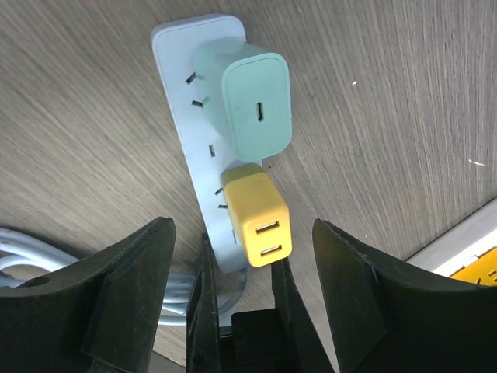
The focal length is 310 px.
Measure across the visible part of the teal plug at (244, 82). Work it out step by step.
Actual size ≈ 5.8 cm
Edge pixels: (234, 37), (262, 157)
Apparent size = √((262 − 234)² + (157 − 37)²) = 123 px
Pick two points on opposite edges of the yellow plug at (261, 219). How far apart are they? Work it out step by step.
Actual size ≈ 5.7 cm
Edge pixels: (244, 165), (274, 261)
Apparent size = √((274 − 244)² + (261 − 165)²) = 101 px
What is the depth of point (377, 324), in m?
0.076
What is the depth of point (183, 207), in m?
0.226
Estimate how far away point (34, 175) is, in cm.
18.6
